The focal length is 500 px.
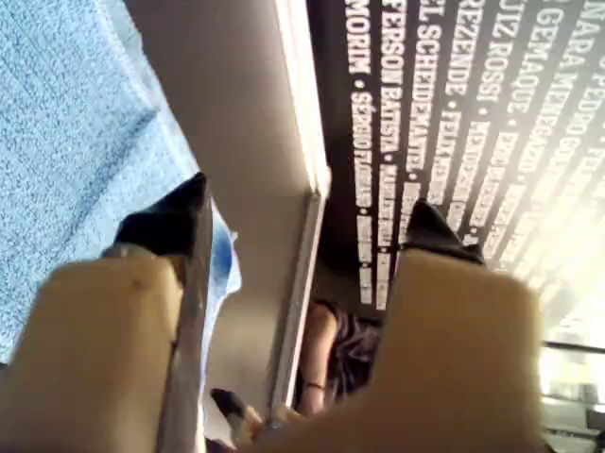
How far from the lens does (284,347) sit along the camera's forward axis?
24.12 inches

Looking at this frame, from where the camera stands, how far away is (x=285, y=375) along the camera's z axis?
1.949 ft
